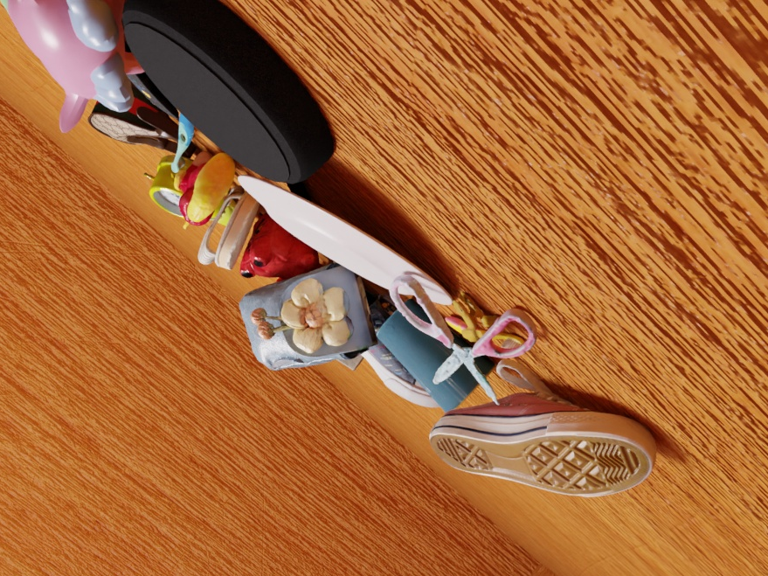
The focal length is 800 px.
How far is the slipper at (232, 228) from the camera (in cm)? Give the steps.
Edge pixels: (245, 191), (214, 264)
Actual size across the view ≈ 10.3 cm
Size in pixels = √((245 - 214)² + (264 - 191)²) = 79 px
Distance = focal length × actual size / size in pixels = 800 × 10.3 / 79 = 104.3 cm
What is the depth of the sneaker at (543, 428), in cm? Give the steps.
Edge pixels: (460, 408), (624, 491)
Actual size across the view ≈ 18.0 cm
Size in pixels = √((624 - 460)² + (491 - 408)²) = 184 px
Distance = focal length × actual size / size in pixels = 800 × 18.0 / 184 = 78.3 cm
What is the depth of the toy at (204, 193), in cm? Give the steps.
Edge pixels: (221, 152), (191, 224)
Actual size across the view ≈ 9.6 cm
Size in pixels = √((221 - 191)² + (224 - 152)²) = 78 px
Distance = focal length × actual size / size in pixels = 800 × 9.6 / 78 = 98.5 cm
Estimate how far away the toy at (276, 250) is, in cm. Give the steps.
Edge pixels: (240, 263), (322, 264)
Actual size across the view ≈ 10.8 cm
Size in pixels = √((322 - 240)² + (264 - 263)²) = 82 px
Distance = focal length × actual size / size in pixels = 800 × 10.8 / 82 = 105.4 cm
